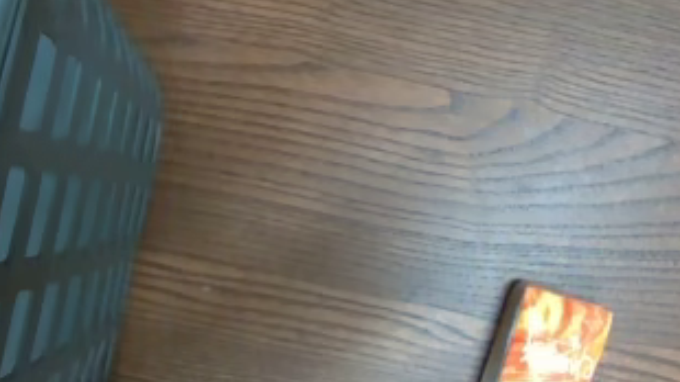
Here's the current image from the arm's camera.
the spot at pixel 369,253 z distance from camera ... 40 cm.
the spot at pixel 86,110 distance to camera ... 25 cm.
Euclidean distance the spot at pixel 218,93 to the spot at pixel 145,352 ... 15 cm.
